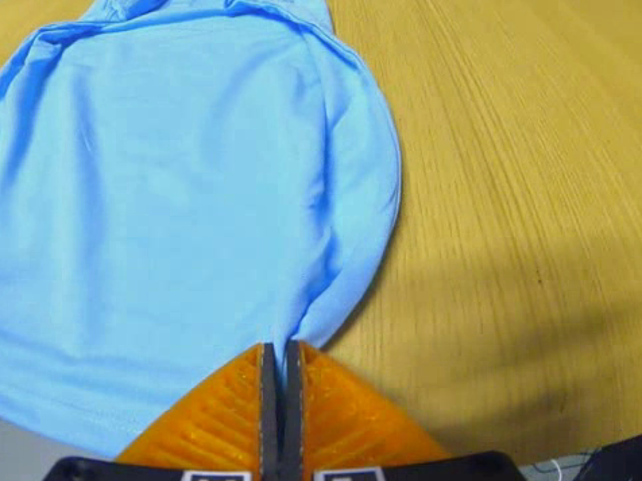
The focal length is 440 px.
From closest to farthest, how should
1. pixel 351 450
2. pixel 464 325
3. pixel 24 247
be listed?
pixel 351 450 < pixel 464 325 < pixel 24 247

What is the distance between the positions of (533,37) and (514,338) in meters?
0.270

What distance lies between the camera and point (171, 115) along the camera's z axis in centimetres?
24.3

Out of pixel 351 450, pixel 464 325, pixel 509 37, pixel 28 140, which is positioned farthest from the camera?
pixel 509 37

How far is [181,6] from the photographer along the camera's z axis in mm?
329

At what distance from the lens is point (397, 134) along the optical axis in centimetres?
22.4

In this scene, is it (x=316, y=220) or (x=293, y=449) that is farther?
(x=316, y=220)

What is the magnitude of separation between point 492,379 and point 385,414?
6.3 centimetres

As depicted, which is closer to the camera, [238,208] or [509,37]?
[238,208]

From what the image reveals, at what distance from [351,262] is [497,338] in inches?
2.76

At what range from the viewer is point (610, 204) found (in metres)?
0.187

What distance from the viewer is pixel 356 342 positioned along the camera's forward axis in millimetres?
163

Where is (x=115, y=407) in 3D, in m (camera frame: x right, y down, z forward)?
(-0.078, 0.079, 0.146)

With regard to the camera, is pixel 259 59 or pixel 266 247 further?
pixel 259 59

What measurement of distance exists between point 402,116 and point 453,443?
0.189 meters

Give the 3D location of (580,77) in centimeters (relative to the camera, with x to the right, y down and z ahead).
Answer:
(18.9, -12.0, 24.6)

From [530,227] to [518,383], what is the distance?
8.1 cm

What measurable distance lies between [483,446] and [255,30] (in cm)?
33.7

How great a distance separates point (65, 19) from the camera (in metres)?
0.359

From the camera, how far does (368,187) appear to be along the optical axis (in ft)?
0.665

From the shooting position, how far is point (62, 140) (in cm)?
23.1

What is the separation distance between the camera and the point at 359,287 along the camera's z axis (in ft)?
0.562

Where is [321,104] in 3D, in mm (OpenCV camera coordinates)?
(1, -88, 237)
